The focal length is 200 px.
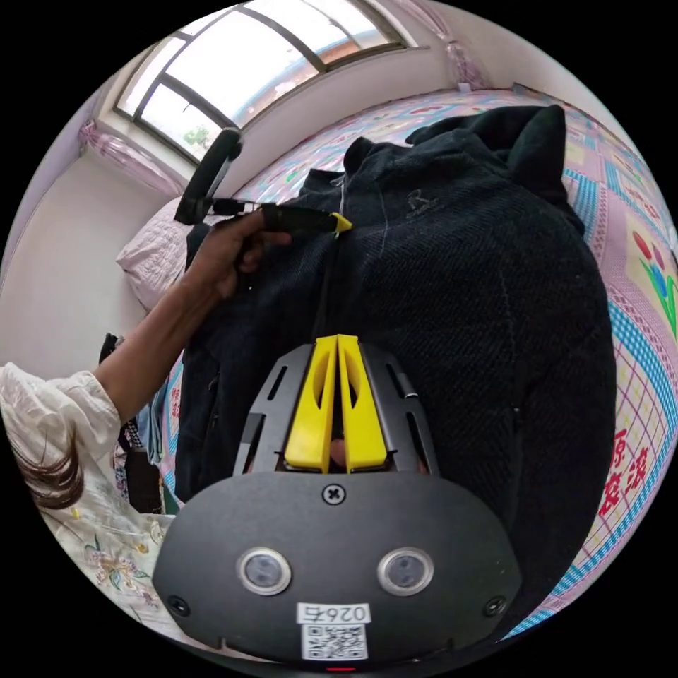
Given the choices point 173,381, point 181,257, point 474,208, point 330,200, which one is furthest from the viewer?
point 181,257

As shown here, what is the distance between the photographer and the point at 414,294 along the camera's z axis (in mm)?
166

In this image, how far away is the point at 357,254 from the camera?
224 mm

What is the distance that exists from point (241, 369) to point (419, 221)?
0.966ft

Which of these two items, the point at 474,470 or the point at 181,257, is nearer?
the point at 474,470

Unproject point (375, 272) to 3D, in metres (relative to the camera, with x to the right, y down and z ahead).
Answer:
(0.038, -0.077, 0.200)

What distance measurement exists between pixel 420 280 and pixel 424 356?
70 mm

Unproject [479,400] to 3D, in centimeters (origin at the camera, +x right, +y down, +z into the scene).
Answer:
(9.6, 3.8, 11.4)

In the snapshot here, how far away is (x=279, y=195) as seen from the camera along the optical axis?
0.596 m

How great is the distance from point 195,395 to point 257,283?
0.754ft

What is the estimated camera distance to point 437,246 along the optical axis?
16.4 centimetres

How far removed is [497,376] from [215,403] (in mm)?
356

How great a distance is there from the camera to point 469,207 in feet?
0.499

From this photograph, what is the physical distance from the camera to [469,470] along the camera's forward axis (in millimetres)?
102

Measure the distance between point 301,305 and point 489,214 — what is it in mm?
237

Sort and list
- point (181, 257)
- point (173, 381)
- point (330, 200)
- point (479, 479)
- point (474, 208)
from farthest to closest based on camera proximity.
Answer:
point (181, 257)
point (173, 381)
point (330, 200)
point (474, 208)
point (479, 479)

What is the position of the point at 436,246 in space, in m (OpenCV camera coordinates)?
(0.093, -0.095, 0.165)

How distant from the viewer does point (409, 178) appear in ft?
0.708

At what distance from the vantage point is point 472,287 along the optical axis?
0.448 feet

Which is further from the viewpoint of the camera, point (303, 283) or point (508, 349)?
point (303, 283)

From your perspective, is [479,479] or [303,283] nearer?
[479,479]

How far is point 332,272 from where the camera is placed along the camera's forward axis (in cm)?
24.3

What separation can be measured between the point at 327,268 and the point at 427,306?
14.5cm
